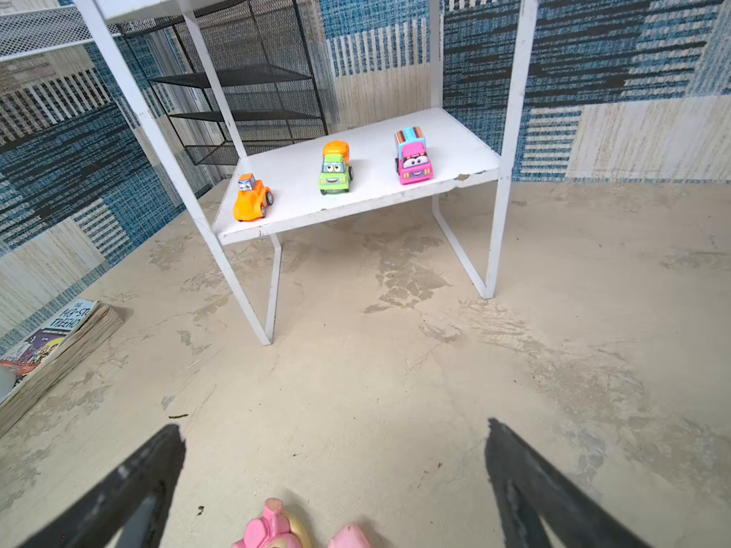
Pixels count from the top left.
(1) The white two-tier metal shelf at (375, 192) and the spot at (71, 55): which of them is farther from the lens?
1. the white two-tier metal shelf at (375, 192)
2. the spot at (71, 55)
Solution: 2.
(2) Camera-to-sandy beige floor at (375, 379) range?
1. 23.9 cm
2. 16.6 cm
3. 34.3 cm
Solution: 3.
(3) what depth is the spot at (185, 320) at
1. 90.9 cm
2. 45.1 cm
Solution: 2.
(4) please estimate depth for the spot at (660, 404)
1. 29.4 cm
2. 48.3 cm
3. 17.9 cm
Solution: 1.
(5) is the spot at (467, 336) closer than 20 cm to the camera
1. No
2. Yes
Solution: 1.
